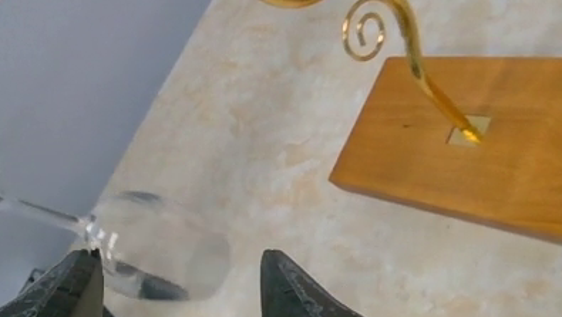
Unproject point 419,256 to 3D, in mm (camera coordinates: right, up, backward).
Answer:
(97, -71, -456)

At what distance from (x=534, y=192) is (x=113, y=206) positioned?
0.259 m

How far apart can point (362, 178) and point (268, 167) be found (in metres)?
0.141

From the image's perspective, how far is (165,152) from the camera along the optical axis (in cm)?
76.2

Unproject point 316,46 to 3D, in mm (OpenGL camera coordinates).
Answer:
(34, 117, -657)

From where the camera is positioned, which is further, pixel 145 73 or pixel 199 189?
pixel 145 73

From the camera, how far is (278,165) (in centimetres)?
60.7

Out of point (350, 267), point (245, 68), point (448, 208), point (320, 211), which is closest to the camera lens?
point (448, 208)

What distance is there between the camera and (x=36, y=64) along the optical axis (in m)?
0.794

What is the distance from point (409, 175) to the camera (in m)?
0.470

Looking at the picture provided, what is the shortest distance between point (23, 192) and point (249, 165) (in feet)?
1.238

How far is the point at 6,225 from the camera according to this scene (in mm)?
812

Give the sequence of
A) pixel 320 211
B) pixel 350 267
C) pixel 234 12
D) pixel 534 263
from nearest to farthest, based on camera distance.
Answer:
pixel 534 263
pixel 350 267
pixel 320 211
pixel 234 12

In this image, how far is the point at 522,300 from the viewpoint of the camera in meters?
0.395

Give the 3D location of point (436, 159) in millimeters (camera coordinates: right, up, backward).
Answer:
(109, -1, -461)

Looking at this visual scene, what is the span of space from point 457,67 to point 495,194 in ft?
0.384

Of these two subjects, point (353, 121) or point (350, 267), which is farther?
point (353, 121)

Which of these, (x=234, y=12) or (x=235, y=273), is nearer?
(x=235, y=273)

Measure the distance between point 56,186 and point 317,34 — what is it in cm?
43.5

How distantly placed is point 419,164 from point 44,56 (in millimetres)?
551

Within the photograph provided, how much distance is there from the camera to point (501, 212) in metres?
0.408

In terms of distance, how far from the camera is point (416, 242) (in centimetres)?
46.3

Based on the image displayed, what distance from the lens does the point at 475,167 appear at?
1.433ft
